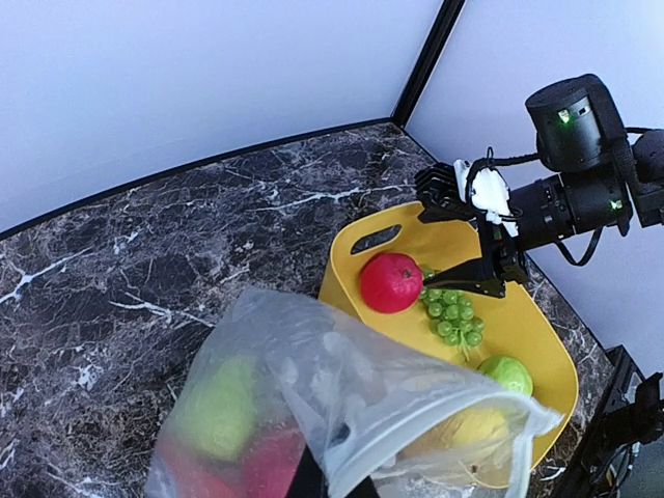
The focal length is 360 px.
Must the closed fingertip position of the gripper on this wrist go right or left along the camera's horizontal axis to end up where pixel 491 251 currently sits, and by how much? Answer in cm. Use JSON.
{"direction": "right", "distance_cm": 14.3}

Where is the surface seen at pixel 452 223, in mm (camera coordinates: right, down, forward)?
(165, -34, 433)

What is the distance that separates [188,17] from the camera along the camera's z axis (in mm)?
363

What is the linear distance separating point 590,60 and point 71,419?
90.0cm

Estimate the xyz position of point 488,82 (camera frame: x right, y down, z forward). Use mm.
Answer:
(336, -341, 616)

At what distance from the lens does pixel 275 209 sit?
1.691ft

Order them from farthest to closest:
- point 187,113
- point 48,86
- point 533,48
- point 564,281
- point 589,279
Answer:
point 564,281
point 589,279
point 533,48
point 187,113
point 48,86

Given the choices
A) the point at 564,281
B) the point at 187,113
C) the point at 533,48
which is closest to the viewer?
the point at 187,113

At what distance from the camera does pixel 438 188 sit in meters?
0.25

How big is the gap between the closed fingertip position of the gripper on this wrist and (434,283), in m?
0.28

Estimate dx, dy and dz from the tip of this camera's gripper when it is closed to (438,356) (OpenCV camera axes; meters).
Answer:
(0.146, 0.082, 0.336)

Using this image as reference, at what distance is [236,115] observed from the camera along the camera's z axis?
54.0cm

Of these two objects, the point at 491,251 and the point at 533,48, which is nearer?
the point at 491,251

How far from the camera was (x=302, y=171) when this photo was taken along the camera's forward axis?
0.58m

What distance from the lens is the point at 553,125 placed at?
0.22m

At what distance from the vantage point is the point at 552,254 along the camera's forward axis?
2.062 feet

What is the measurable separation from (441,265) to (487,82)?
0.43 metres

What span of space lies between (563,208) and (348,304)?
8.32 inches

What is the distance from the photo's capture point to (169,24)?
35.6cm

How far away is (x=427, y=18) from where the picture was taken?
60.6cm

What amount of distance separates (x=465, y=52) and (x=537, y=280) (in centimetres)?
48.5

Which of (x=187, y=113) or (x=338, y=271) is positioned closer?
(x=338, y=271)

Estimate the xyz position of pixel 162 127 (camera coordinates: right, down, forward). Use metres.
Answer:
(-0.237, -0.182, 0.467)

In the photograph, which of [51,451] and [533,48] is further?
[533,48]

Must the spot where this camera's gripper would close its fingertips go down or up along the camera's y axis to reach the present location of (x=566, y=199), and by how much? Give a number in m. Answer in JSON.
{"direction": "up", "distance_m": 0.096}

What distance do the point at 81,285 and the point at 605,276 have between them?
2.830ft

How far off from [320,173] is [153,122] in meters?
0.28
